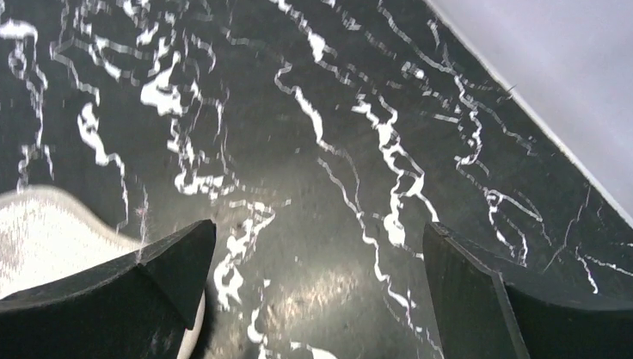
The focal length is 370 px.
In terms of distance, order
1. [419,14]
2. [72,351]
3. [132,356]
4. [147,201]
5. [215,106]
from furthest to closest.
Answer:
[419,14], [215,106], [147,201], [132,356], [72,351]

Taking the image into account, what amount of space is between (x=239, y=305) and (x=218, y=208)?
62mm

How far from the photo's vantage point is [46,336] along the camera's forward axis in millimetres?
64

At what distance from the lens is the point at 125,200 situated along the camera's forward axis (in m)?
0.24

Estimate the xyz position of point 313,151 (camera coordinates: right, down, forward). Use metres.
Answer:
(-0.002, -0.020, 0.259)

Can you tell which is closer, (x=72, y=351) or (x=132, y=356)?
(x=72, y=351)

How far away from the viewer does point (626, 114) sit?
0.816 feet

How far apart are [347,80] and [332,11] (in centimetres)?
7.6

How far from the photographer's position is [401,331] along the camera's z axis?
20.7 centimetres

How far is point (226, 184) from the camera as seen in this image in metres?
0.25

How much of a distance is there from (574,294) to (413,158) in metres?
0.19

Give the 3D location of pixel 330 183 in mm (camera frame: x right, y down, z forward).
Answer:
(10, 3, 248)

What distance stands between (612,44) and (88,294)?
1.033 feet

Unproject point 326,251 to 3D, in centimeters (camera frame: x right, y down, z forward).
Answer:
(0.6, 4.4, 22.8)

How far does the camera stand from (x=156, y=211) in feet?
0.79

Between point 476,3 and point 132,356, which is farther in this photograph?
point 476,3

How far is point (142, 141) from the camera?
0.26 m

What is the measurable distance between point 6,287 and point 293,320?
163 mm

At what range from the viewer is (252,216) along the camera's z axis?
23.8 cm

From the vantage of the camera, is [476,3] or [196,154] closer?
[196,154]

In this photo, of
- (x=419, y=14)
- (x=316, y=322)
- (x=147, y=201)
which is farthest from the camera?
(x=419, y=14)

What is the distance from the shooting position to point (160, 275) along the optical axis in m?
0.10

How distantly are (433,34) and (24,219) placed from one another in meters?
0.32
